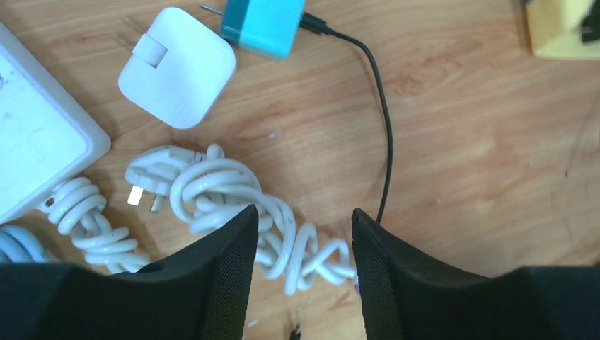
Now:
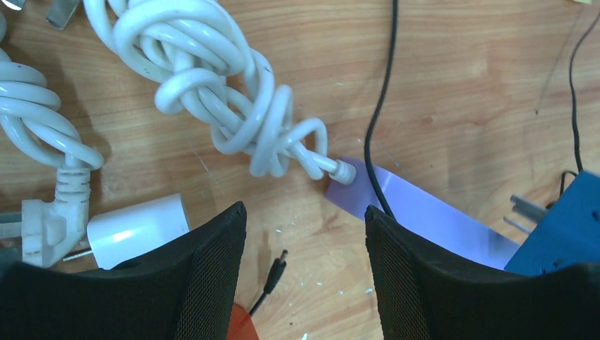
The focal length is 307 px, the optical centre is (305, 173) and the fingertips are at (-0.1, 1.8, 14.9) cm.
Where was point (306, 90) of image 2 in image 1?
[314, 198]
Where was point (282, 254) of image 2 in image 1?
[296, 327]
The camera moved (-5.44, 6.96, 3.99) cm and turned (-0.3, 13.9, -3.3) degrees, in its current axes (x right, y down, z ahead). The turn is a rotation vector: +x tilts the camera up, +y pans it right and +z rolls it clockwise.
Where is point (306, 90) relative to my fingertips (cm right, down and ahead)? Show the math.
In image 1: (314, 198)
Lens distortion: small
With the camera's turn undone = (314, 198) rotated by (0.3, -13.9, 3.3) degrees = (237, 195)
Shift in y = 195 - 90 = 105 px
Pixels from centre = 195 - 173 = 22 px
Depth = (focal length * move down - pixels from centre * move ahead) / shift = (307 * 6.96 - 22 * 3.99) / 105 = (2136.72 - 87.78) / 105 = 2048.94 / 105 = 19.5 cm
Right of the camera = (x - centre x) * depth / focal length = (306 - 305) * 19.5 / 307 = 0.1 cm
Down from the camera = (y - centre y) * depth / focal length = (90 - 173) * 19.5 / 307 = -5.3 cm
From the fingertips = (right, down, depth) - fingertips = (0.1, -5.3, 19.5) - (-0.1, 1.8, 14.9) = (0.2, -7.1, 4.6) cm
Between the fingers? no
